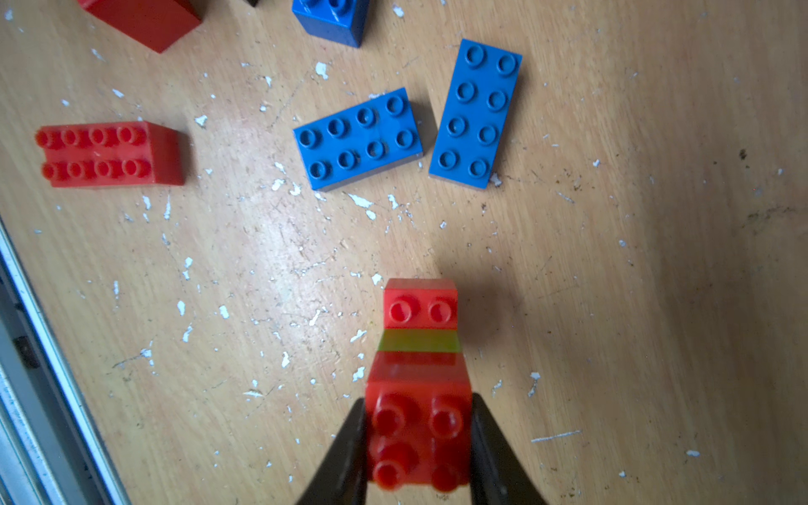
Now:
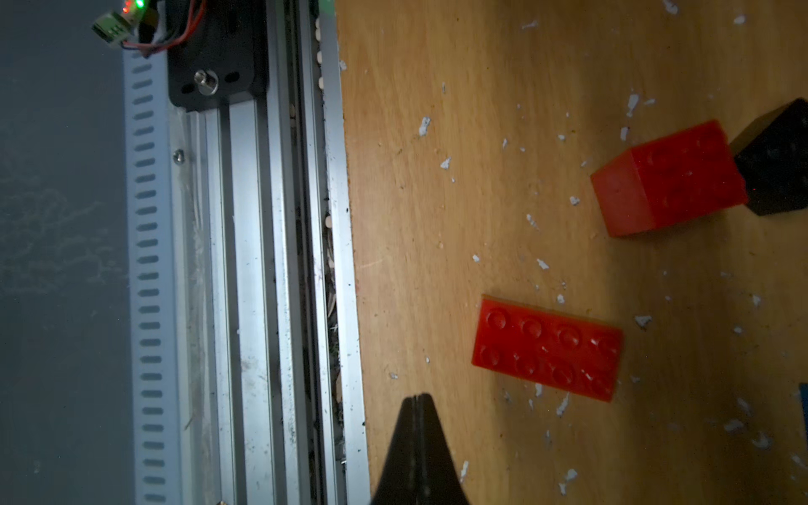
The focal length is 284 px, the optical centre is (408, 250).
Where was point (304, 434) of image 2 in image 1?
out of view
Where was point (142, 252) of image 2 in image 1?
out of view
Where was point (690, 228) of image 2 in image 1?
[213, 30]
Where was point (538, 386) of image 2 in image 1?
[146, 201]
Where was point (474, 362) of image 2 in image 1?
[53, 186]
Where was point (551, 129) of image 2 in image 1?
out of view
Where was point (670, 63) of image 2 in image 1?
out of view
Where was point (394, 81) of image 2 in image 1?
out of view
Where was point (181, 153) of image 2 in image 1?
out of view
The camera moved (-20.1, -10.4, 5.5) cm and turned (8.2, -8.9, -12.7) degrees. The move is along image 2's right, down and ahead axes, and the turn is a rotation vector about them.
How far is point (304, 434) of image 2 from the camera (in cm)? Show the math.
Match in image 1: out of view, so can't triangulate
Depth by eye ≈ 18.8 cm
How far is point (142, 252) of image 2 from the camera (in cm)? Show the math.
Match in image 1: out of view, so can't triangulate
Depth by eye ≈ 20.8 cm
